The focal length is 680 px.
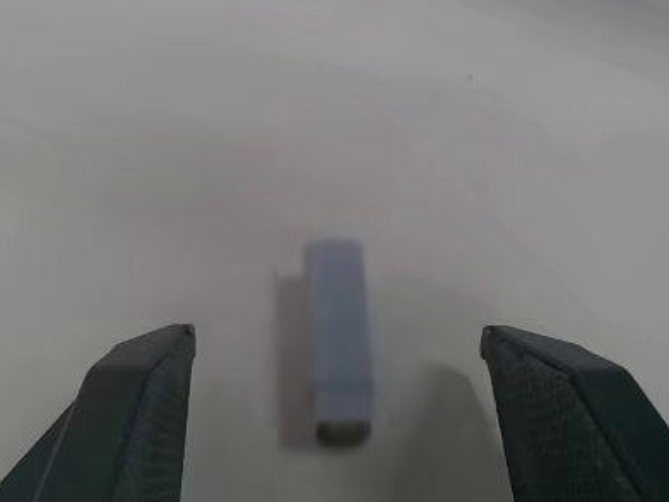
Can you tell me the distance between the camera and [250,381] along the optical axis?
104 millimetres

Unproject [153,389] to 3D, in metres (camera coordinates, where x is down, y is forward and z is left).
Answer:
(0.016, 0.074, 0.020)

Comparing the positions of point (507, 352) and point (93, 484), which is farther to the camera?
point (507, 352)

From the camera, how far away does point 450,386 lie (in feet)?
0.349

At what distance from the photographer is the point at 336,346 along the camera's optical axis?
106mm

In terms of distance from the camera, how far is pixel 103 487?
6.0 cm

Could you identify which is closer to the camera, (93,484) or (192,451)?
(93,484)

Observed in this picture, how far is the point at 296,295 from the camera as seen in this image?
4.46 inches

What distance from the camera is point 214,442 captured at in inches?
3.83

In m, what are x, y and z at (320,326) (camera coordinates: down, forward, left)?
(0.012, 0.109, 0.002)

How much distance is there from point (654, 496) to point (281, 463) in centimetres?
5.1

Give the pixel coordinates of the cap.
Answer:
(336, 341)

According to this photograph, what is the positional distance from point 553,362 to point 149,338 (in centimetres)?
5.3

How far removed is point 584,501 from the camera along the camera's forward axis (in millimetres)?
71

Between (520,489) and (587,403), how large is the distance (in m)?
0.020

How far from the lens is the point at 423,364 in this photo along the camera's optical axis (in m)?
0.108
